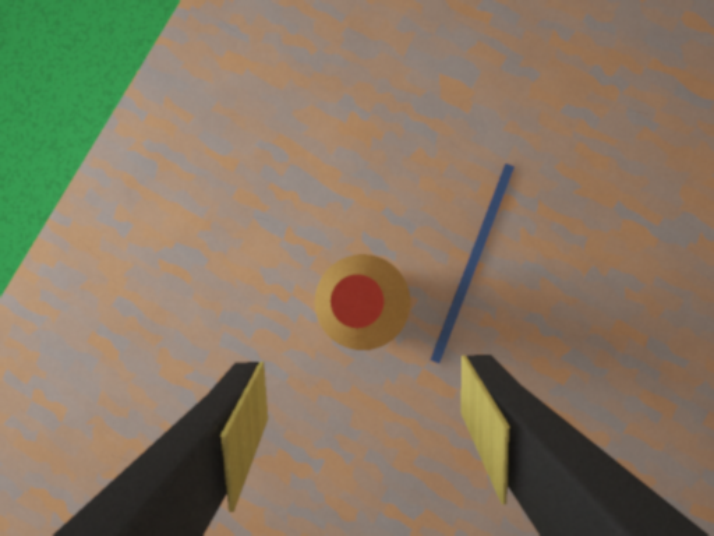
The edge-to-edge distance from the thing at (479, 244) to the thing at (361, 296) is 0.04 m.
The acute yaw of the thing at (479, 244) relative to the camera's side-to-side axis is 68°.
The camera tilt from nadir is 6°.
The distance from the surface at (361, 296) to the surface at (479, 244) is 0.22 m.
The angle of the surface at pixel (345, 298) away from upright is 90°.
